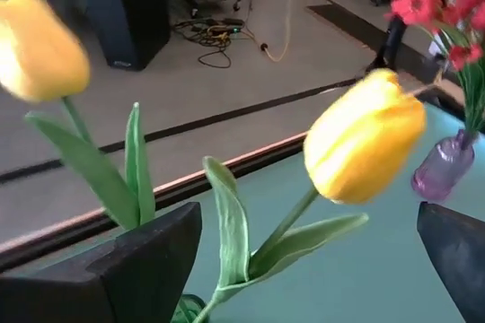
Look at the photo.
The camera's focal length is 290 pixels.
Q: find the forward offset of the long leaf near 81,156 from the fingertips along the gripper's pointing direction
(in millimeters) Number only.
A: 50
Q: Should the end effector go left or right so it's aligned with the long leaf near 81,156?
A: left
